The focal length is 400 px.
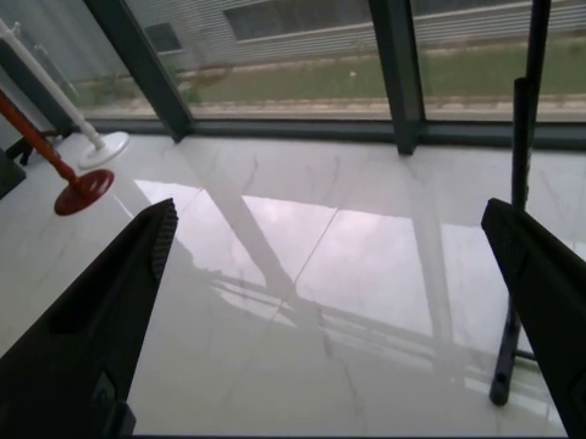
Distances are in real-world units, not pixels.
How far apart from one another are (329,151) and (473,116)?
0.501 metres

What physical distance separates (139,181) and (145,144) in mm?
285

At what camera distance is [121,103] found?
2343 millimetres

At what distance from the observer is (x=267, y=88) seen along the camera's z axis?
166.8 centimetres

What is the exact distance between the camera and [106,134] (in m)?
2.425

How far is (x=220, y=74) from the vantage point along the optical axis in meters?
1.740

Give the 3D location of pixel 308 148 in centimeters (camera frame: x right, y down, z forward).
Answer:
(5.7, -27.6, 155.1)

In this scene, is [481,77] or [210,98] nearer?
[481,77]

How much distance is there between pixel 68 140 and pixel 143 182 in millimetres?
1111

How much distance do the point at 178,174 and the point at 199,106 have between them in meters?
0.420

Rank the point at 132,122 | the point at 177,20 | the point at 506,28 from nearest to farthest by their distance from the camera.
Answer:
the point at 506,28
the point at 177,20
the point at 132,122

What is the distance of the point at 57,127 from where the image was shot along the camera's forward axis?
108.59 inches

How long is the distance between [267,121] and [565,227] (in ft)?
3.800

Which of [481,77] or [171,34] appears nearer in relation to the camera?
[481,77]

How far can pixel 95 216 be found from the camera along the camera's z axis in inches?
71.97

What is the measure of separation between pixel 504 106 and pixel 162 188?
4.423 feet

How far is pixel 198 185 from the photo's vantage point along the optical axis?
1662 mm

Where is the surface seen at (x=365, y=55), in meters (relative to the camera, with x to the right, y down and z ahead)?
(0.241, -0.548, 1.335)

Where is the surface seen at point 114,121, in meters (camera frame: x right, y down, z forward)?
(-1.068, -0.586, 2.384)

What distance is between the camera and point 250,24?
4.800 ft

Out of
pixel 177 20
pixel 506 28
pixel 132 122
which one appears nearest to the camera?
pixel 506 28

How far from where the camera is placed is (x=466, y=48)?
3.875 feet

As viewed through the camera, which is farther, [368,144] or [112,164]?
[112,164]
